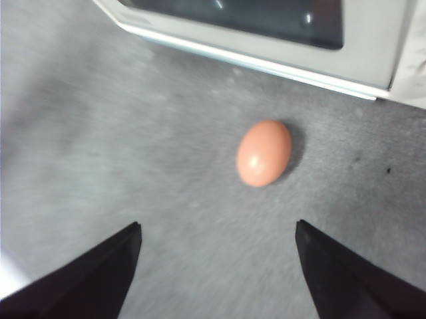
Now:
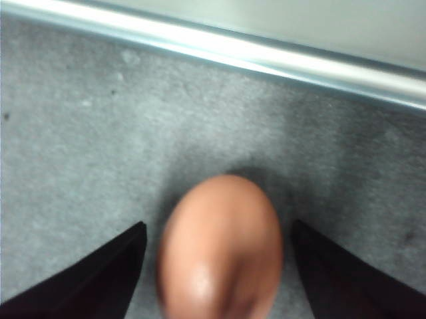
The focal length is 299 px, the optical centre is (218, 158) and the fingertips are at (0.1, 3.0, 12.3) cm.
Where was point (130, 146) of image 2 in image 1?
[232, 111]
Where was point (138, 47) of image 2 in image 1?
[242, 68]
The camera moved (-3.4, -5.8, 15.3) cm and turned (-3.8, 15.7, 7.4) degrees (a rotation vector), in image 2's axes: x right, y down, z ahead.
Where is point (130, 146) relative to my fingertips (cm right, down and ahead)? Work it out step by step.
In image 1: (232, 111)
Lens distortion: small
With the camera's turn undone = (232, 111) rotated by (3.8, -15.7, -7.4) degrees = (141, 93)
Parallax in y = 93 − 146 = -53 px
Pixels from centre = 93 − 158 = -65 px
Depth = (focal length × move down − pixels from centre × move ahead) ÷ parallax = (299 × (-5.8) − (-65) × 15.3) ÷ (-53) = (-1734.2 − (-994.5)) ÷ (-53) = -739.7 ÷ (-53) = 14.0 cm
Right of the camera = (x − centre x) × depth ÷ focal length = (130 − 218) × 14.0 ÷ 299 = -4.1 cm
Down from the camera = (y − centre y) × depth ÷ focal length = (146 − 158) × 14.0 ÷ 299 = -0.6 cm
From the fingertips = (right, down, depth) − fingertips = (-4.1, -0.6, 14.0) − (0.1, 3.0, 12.3) = (-4.2, -3.6, 1.7) cm
Between the fingers? no
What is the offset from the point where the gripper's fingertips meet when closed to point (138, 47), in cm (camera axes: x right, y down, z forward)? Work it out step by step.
In image 1: (242, 68)
Lens distortion: small
With the camera's turn undone = (242, 68) rotated by (3.8, -15.7, -7.4) degrees = (145, 47)
Parallax in x = 145 − 138 = 7 px, too small to triangulate
Depth by eye ≈ 14.2 cm
Right of the camera = (x − centre x) × depth ÷ focal length = (138 − 218) × 14.2 ÷ 299 = -3.8 cm
Down from the camera = (y − centre y) × depth ÷ focal length = (47 − 158) × 14.2 ÷ 299 = -5.3 cm
From the fingertips = (right, down, depth) − fingertips = (-3.8, -5.3, 14.2) − (0.1, 3.0, 12.3) = (-3.9, -8.3, 1.9) cm
Between the fingers? no
